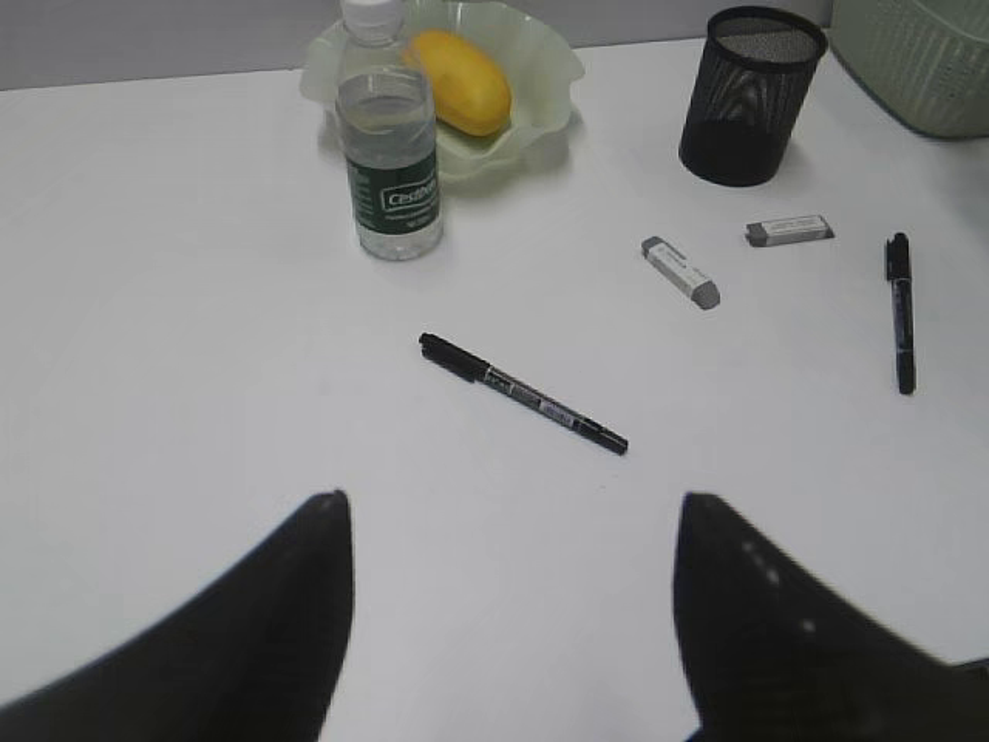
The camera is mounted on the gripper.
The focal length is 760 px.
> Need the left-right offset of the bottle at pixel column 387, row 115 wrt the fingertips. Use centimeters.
6.6 to the left
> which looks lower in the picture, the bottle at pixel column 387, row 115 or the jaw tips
the jaw tips
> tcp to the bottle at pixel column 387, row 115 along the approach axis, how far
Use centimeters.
35.3
